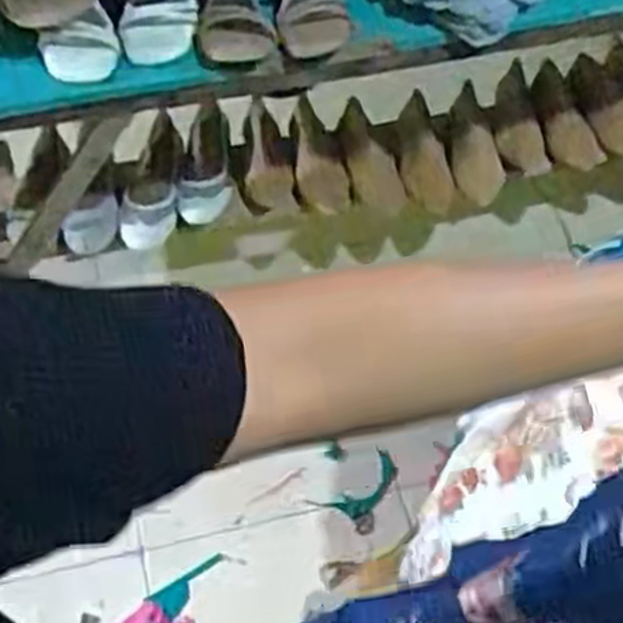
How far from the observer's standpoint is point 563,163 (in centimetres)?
155.2

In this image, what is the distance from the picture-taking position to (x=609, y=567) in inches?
23.09

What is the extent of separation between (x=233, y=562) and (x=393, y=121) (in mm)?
755

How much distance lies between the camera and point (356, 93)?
1529 mm

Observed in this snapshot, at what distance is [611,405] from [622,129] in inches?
32.26

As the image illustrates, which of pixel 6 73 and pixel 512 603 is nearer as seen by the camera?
pixel 512 603

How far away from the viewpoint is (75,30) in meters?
1.083

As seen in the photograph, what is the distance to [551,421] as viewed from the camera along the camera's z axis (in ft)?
3.098

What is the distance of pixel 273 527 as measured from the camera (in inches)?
56.48

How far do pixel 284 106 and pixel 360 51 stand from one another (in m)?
0.426

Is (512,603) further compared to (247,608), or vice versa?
(247,608)

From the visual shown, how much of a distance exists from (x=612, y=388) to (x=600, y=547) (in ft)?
1.073

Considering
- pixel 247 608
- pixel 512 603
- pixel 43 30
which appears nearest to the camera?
pixel 512 603

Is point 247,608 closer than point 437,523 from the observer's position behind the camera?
No

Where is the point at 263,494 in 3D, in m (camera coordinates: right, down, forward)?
(-0.074, 0.285, 1.473)

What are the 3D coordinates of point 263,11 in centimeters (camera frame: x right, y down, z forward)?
(-5.4, -34.1, 114.6)

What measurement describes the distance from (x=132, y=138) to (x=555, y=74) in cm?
68.1

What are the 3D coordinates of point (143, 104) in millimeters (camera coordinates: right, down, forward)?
(-179, -218, 1061)

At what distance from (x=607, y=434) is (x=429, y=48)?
1.796ft

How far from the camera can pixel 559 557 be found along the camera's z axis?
61.2 cm

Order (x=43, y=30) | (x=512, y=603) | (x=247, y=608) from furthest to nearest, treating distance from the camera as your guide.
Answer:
1. (x=247, y=608)
2. (x=43, y=30)
3. (x=512, y=603)

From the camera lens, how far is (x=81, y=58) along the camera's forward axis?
110.2 cm

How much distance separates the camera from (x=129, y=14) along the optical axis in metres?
1.087
